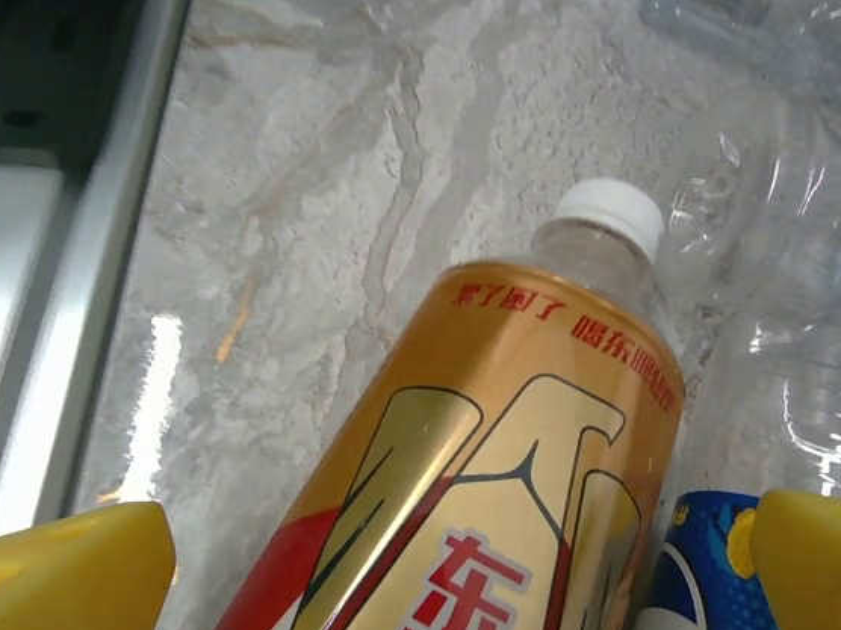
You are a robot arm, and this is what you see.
Which ways, and how much each, should the gripper shift so its fingertips land on the blue-labelled bottle @ (704,603)?
=> 1.8 inches to the right, 1.1 inches down, 0.3 inches forward.
Measure the gap from the fingertips to the gold-labelled bottle @ (484,499).
=> ~0.2 inches.
